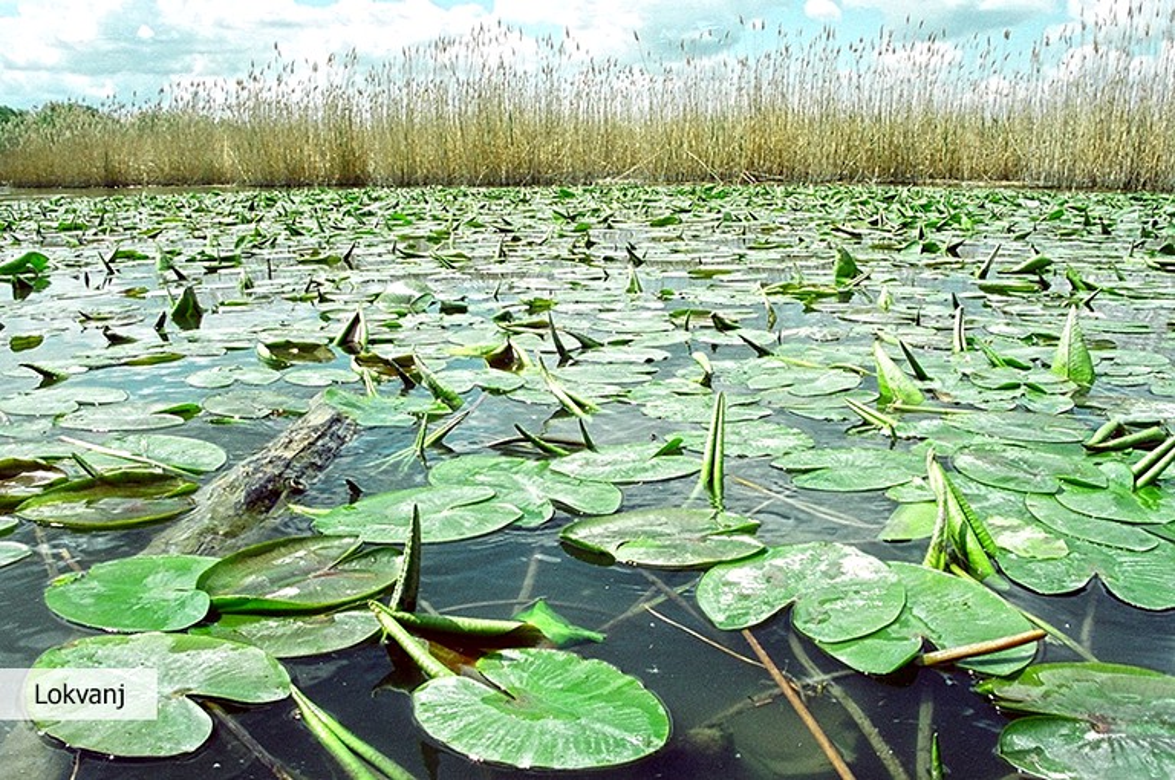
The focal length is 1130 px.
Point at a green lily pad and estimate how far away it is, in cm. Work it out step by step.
Pixel: (173, 689)
Opposite edges: (35, 722), (283, 673)
Size in the image = sqrt((283 - 35)^2 + (722 - 673)^2) = 253 px
True size ≈ 27.5 cm
Distance from the camera = focal length * true size / size in the image = 1130 * 27.5 / 253 = 122.8 cm
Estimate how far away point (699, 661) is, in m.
1.311
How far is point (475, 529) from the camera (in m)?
1.607
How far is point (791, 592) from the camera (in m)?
1.397
